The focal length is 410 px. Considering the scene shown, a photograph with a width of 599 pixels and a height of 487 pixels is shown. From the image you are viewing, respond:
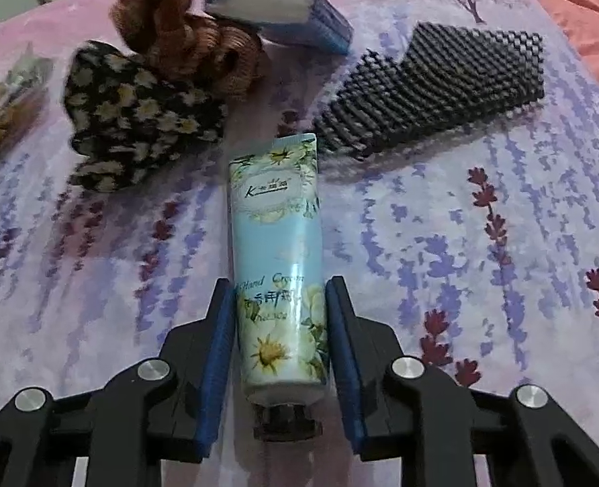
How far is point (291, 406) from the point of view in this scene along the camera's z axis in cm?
10.3

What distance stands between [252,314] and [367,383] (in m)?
0.040

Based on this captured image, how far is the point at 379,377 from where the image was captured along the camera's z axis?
0.077 metres

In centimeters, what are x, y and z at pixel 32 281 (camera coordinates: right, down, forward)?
(-11.8, 2.1, 15.7)

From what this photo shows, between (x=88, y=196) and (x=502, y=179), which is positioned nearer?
(x=502, y=179)

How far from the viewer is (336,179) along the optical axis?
0.164 metres

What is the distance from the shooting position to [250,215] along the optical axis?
127mm

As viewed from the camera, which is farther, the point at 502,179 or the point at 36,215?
the point at 36,215

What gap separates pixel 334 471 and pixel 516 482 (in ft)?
0.207

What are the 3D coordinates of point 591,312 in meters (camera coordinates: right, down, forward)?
(0.102, 0.028, 0.118)

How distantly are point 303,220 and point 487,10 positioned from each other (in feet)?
0.711

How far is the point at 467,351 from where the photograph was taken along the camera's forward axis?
121 millimetres

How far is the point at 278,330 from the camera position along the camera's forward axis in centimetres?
10.2

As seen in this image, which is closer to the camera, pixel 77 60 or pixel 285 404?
pixel 285 404

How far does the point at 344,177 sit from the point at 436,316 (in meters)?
0.067

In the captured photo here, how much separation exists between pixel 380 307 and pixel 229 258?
5.7 centimetres

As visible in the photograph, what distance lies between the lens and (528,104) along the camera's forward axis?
17.4cm

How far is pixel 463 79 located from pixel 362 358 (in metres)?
0.158

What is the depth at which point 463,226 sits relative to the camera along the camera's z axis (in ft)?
0.475

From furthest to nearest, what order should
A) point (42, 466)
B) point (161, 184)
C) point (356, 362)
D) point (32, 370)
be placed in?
point (161, 184) > point (32, 370) > point (356, 362) > point (42, 466)

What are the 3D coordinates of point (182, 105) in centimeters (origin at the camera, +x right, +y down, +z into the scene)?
(-5.0, -5.8, 16.5)

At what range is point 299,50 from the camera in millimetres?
217

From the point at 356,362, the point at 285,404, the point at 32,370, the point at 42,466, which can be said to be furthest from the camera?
the point at 32,370
